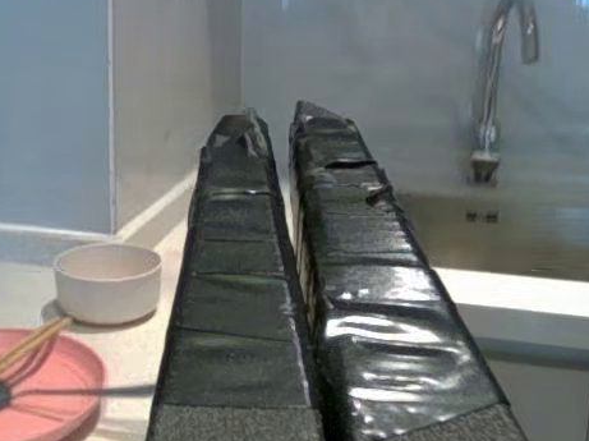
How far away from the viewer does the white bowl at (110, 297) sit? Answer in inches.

32.3 in

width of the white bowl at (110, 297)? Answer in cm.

10.4 cm

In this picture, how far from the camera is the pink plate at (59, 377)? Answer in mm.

709 mm

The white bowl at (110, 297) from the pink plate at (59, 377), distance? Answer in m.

0.128 m

